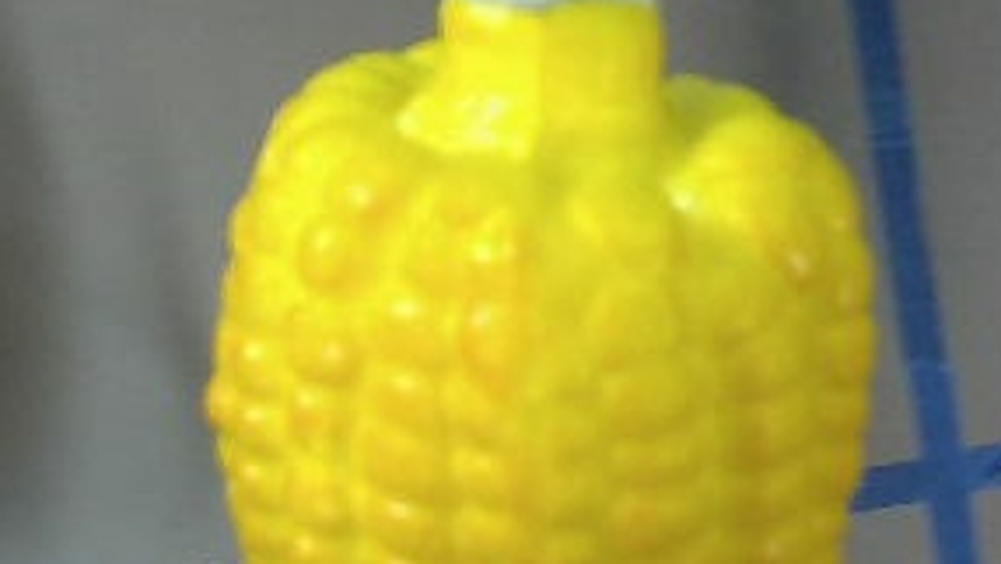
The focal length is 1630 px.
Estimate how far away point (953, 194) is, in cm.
36.1
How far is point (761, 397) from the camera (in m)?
0.12
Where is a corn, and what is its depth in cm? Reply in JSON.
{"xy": [544, 345], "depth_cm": 11.0}
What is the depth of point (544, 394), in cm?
11.0
